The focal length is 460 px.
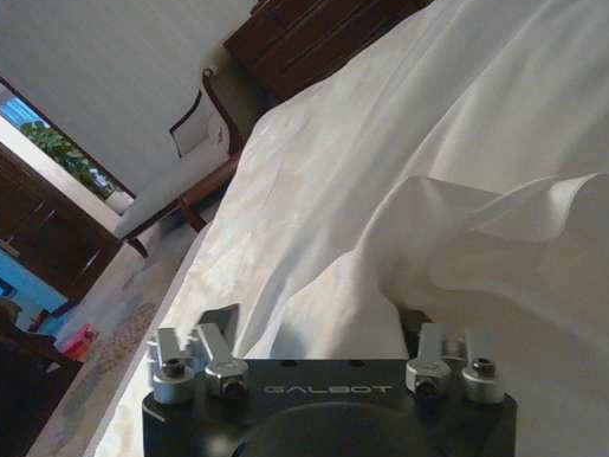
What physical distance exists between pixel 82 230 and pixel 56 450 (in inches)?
106.37

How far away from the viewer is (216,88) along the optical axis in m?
2.909

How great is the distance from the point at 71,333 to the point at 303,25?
310.4cm

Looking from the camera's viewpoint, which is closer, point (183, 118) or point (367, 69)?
point (367, 69)

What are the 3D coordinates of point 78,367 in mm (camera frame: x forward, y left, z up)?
(3172, 1565, -963)

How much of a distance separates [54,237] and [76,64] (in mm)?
1768

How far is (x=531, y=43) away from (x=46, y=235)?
488.9 cm

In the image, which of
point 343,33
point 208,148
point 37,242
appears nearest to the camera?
point 343,33

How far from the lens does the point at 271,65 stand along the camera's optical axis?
9.686 ft

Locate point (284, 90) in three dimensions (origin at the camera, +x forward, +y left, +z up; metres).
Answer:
(3.041, 0.134, 0.916)

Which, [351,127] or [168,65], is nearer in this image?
[351,127]

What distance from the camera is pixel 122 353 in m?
2.790

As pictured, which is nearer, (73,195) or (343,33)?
(343,33)

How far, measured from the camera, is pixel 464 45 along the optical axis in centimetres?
42.0

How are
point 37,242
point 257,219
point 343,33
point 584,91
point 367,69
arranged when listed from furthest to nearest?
point 37,242 > point 343,33 > point 367,69 > point 257,219 > point 584,91

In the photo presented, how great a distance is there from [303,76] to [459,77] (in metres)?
2.698

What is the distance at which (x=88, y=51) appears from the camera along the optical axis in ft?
11.716

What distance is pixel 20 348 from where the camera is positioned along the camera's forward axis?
3006mm

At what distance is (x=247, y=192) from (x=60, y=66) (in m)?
3.349

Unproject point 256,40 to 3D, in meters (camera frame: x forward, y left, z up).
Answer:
(2.861, 0.305, 1.181)

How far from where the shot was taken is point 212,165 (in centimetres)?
324.8

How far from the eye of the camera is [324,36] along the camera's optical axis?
9.095 feet

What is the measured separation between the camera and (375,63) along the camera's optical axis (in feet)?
3.971
